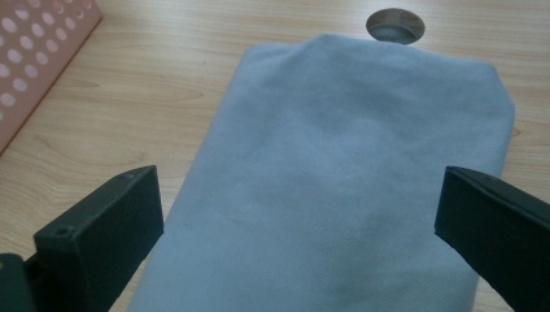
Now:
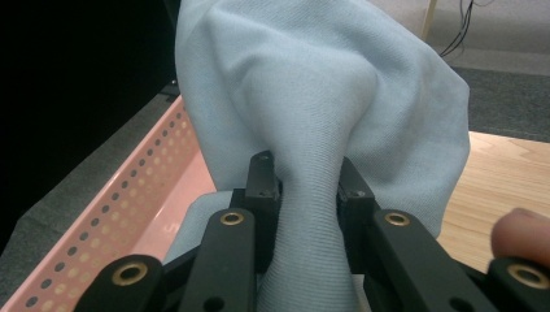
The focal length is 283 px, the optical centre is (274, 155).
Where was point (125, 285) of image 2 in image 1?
on the gripper
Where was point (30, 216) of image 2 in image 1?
out of view
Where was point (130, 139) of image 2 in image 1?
out of view
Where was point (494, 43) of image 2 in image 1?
out of view
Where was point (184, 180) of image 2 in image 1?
out of view
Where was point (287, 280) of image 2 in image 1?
out of view
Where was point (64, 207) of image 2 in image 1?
out of view
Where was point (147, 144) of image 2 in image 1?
out of view
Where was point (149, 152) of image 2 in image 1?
out of view
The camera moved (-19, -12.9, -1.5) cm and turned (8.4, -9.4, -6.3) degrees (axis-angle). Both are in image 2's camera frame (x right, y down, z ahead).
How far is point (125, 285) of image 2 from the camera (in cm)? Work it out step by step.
Match in image 1: it moves with the camera, so can't triangulate
Depth by eye ≈ 5.2 cm
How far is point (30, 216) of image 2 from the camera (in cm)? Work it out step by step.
Match in image 1: out of view, so can't triangulate
Depth by eye ≈ 112.3 cm
